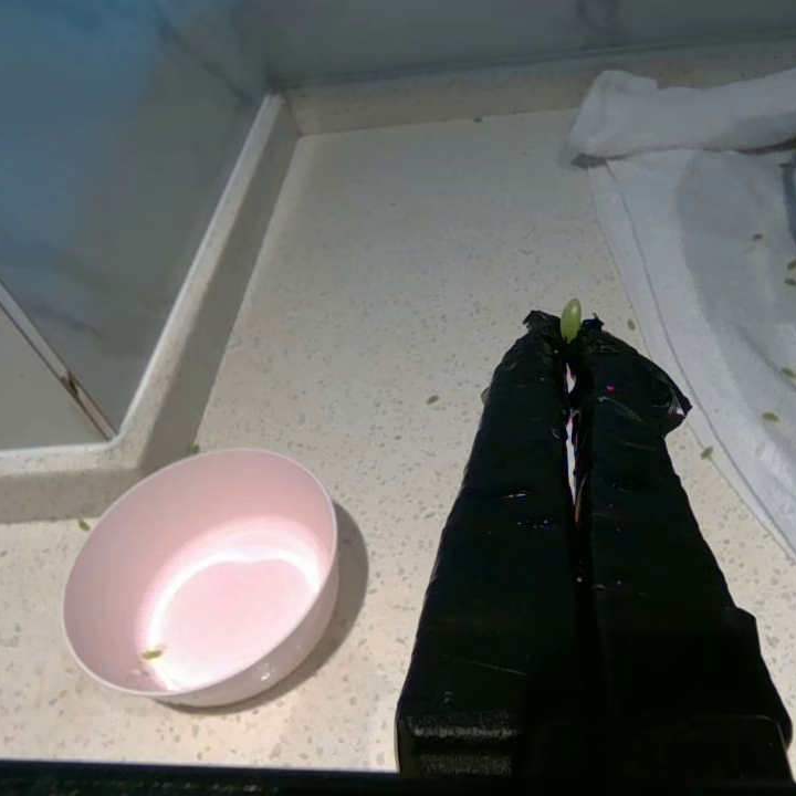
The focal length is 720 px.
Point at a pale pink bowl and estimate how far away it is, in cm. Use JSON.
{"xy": [203, 578], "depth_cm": 35.0}
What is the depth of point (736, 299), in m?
0.44
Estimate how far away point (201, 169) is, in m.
0.47
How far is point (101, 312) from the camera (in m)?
0.36
